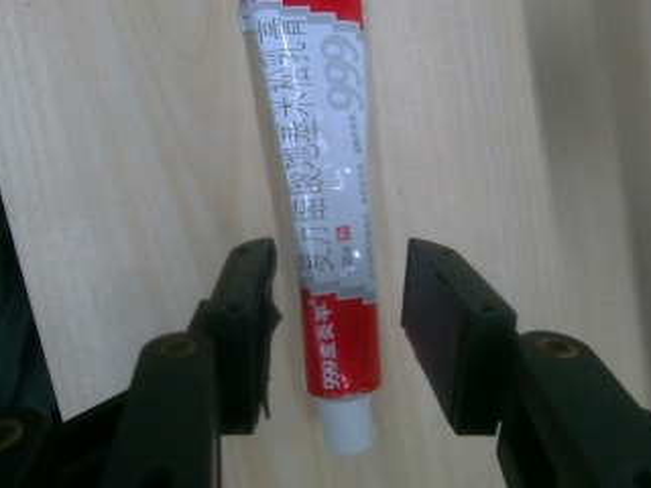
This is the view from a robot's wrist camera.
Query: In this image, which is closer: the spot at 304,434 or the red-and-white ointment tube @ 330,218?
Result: red-and-white ointment tube @ 330,218
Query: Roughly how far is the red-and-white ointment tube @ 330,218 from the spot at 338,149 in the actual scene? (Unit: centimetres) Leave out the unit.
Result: 1.7
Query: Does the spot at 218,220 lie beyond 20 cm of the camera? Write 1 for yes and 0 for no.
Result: 0
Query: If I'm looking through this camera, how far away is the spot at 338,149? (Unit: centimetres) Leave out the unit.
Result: 10.7
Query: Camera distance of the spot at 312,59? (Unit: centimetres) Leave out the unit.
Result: 10.3
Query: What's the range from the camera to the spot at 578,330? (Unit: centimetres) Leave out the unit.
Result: 13.9
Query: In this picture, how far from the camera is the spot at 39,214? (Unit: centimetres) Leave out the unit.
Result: 11.6
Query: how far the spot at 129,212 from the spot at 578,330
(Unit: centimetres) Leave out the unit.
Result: 13.8
